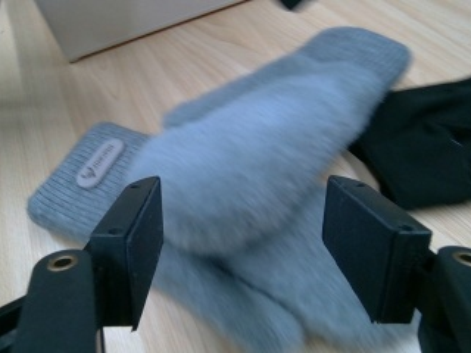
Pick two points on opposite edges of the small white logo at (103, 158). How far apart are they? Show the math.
Real span ≈ 3.7 cm
Endpoints: (82, 185), (119, 140)
Span in the image = √((119 − 82)² + (185 − 140)²) = 58 px
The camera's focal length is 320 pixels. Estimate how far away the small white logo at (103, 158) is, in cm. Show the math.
Depth = focal length × real span ÷ span in the image = 320 × 3.7 ÷ 58 = 20.4 cm
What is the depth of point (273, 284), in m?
0.155
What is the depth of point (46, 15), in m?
0.278
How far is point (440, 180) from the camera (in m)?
0.187
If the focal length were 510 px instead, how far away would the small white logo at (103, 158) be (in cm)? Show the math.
Depth = focal length × real span ÷ span in the image = 510 × 3.7 ÷ 58 = 32.5 cm
